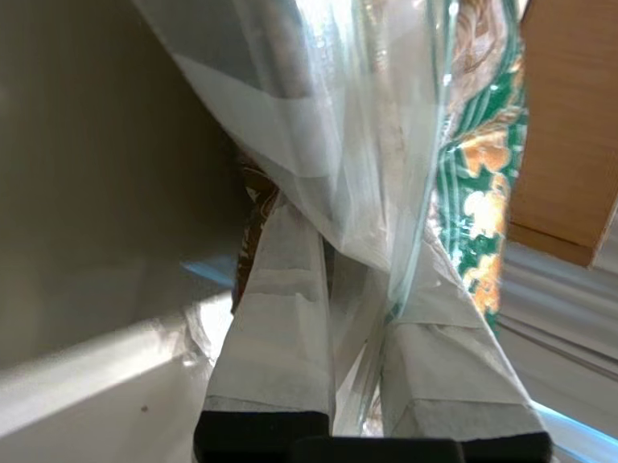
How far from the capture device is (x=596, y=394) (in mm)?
2174

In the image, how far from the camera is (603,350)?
215.3 centimetres

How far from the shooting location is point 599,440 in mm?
2173

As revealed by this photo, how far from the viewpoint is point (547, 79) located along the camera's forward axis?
0.54 m

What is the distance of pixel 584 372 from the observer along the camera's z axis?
2194 millimetres

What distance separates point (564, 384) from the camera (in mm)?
2239

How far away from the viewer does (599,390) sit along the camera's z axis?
2166mm

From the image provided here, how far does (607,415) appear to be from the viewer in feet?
7.06

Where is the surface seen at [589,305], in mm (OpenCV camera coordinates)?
(1151, 305, 2176)

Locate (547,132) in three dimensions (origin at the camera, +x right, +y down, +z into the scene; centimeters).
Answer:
(24.8, -10.3, 54.5)

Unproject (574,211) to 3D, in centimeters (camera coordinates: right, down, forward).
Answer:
(27.2, -2.1, 54.1)

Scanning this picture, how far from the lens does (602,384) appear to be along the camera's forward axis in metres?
2.16
